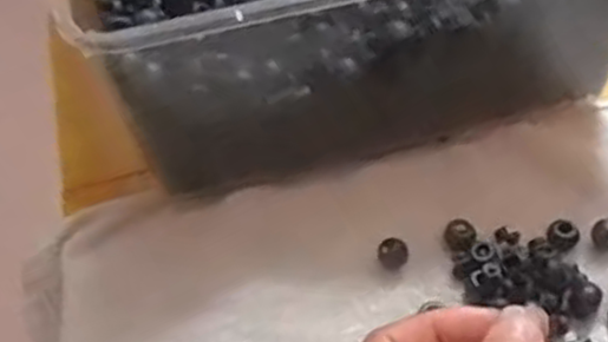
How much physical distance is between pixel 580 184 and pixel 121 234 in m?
0.242

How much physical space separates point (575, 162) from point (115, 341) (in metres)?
0.258

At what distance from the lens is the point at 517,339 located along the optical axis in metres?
0.300

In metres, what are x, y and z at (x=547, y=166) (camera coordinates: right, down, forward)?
(0.132, -0.002, 0.482)

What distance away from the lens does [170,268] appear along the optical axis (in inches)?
17.68

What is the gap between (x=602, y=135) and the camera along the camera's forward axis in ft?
1.623

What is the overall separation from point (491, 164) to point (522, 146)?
0.074 feet

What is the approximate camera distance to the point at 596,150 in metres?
0.487

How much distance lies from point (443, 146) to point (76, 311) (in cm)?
21.2

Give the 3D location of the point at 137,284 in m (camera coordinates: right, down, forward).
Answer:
(-0.083, 0.057, 0.445)

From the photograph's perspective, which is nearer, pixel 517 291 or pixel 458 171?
pixel 517 291

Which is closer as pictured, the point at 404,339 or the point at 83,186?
the point at 404,339

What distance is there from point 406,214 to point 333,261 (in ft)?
0.154

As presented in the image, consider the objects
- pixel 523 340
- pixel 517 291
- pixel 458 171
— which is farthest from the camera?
pixel 458 171

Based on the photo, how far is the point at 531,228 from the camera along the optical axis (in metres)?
0.456

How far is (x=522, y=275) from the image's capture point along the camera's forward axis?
42.6 centimetres

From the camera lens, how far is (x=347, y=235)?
0.461 metres

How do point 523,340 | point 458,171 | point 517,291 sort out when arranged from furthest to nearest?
point 458,171
point 517,291
point 523,340

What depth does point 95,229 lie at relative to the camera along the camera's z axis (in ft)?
1.521

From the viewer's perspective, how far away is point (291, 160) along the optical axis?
1.553 ft

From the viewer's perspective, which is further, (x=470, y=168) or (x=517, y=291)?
(x=470, y=168)

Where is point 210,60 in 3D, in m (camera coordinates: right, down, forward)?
(-0.043, -0.051, 0.414)

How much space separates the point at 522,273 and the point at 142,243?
0.190m
